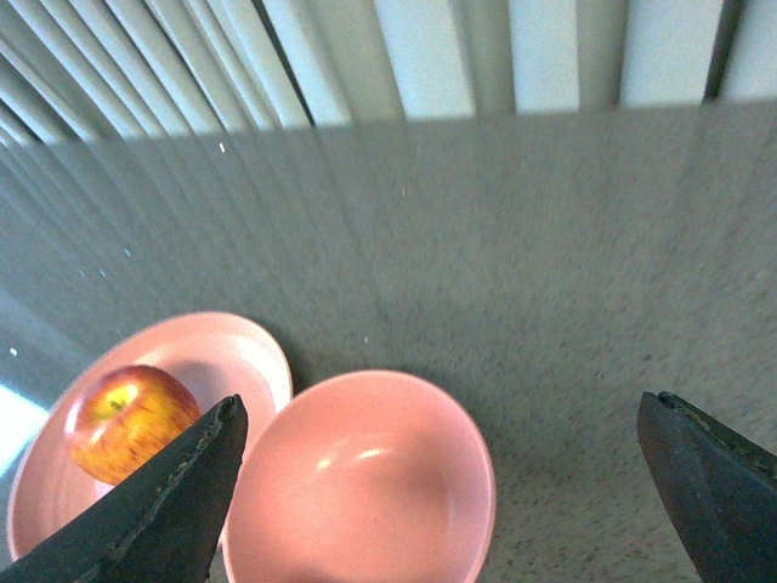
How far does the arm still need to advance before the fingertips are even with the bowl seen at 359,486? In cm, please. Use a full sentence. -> Measured along the approach axis, the fingertips are short of the bowl seen at 359,486 by 11.8 cm.
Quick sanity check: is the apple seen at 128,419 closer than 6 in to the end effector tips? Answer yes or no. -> No.
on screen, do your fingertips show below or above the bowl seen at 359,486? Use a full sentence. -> The fingertips appear above the bowl seen at 359,486 in the camera image.
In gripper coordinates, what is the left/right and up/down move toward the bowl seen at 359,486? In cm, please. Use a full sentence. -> It's 2.6 cm to the left and 17.4 cm down in the gripper's frame.
